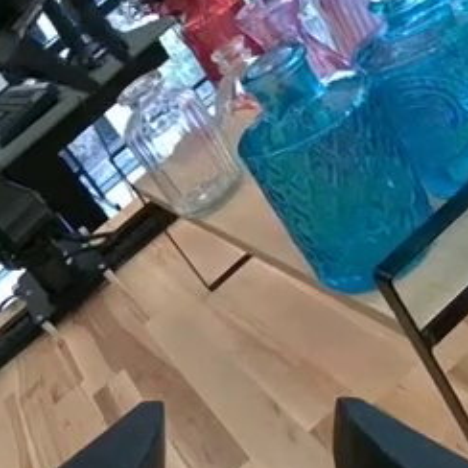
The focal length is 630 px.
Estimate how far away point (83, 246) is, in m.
0.89
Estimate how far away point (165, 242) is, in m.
0.83
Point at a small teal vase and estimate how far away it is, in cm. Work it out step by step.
Position in the image: (327, 165)
Endpoints: (268, 202), (389, 127)
Span in the image = sqrt((389 - 268)**2 + (202 - 127)**2) = 142 px
Actual span ~ 5.8 cm
Distance from the camera = focal length * actual span / span in the image = 630 * 5.8 / 142 = 25.7 cm
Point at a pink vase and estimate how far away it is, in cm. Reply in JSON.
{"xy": [340, 12], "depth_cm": 34.3}
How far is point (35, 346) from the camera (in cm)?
83.7
